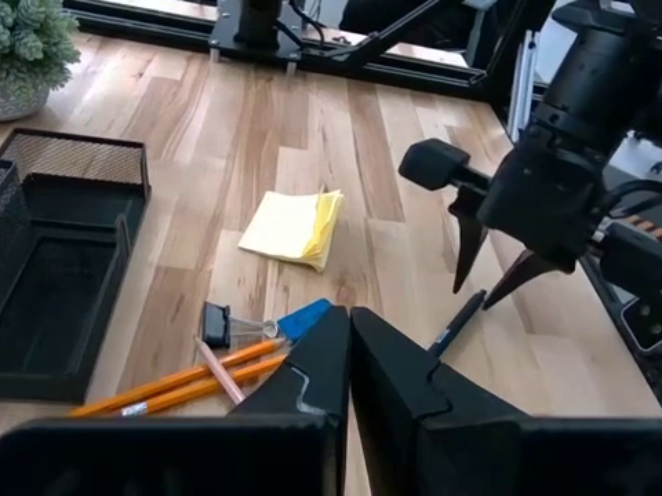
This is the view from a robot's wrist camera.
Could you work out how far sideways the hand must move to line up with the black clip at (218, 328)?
78 mm to the left

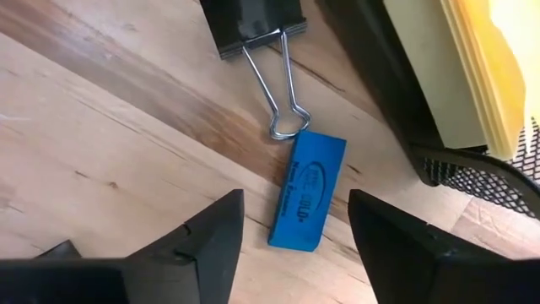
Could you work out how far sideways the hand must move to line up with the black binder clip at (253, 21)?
18 mm to the left

